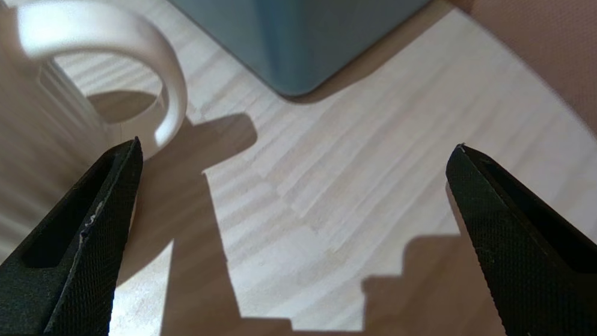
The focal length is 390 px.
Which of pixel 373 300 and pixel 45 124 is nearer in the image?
pixel 45 124

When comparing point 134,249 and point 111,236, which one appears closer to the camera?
point 111,236

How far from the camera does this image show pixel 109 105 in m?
0.18

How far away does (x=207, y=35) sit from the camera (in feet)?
0.63

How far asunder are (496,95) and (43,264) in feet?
0.57

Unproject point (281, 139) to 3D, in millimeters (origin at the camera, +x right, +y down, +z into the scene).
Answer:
(-8, -12, 165)

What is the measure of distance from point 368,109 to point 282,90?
0.04 metres

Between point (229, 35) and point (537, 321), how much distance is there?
144 millimetres

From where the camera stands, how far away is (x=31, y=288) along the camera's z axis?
6.4cm

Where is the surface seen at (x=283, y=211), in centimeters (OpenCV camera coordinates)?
(-0.6, 1.7, 15.1)

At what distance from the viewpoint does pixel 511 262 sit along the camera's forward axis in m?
0.09

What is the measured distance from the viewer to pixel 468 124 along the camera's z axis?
0.17m

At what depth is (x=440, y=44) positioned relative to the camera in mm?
183

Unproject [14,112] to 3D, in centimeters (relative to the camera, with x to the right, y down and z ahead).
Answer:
(-7.0, -1.4, 8.9)

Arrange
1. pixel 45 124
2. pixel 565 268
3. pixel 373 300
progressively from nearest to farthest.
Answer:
pixel 565 268 < pixel 45 124 < pixel 373 300

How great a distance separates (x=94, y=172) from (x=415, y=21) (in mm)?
161

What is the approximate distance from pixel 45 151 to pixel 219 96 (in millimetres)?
87

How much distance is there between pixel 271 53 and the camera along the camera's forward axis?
0.14m

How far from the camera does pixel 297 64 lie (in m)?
0.15

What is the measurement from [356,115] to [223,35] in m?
0.07

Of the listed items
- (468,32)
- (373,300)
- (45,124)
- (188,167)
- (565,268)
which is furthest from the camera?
(468,32)

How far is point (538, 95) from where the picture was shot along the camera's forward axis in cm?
16.9

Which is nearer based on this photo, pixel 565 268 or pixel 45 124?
pixel 565 268
